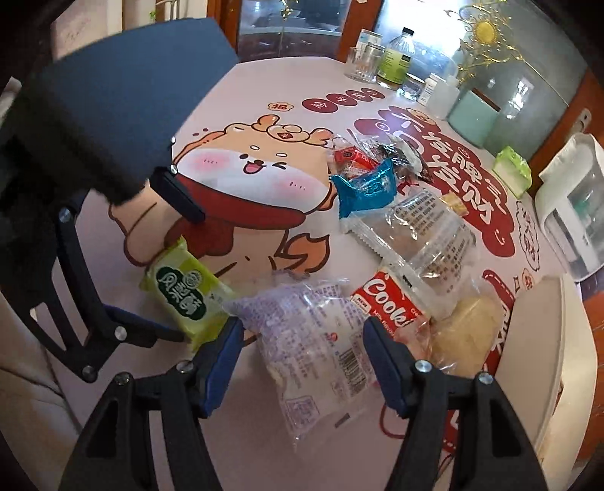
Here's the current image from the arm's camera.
| camera-to-mint canister at (x=472, y=117) distance | 35.5 cm. |
| true distance the mint canister at (x=472, y=117) to the blue foil pack at (x=366, y=189) | 48.4 cm. |
| line length the yellow pastry at (x=464, y=332) to the red cookie pack at (x=393, y=302) | 6.5 cm. |
| larger camera distance point (x=250, y=387) or the blue foil pack at (x=366, y=189) | The blue foil pack at (x=366, y=189). |
| point (x=487, y=250) vs the yellow pastry at (x=464, y=332) closest | The yellow pastry at (x=464, y=332). |
| the red cookie pack at (x=393, y=302) camera depth | 15.4 cm. |
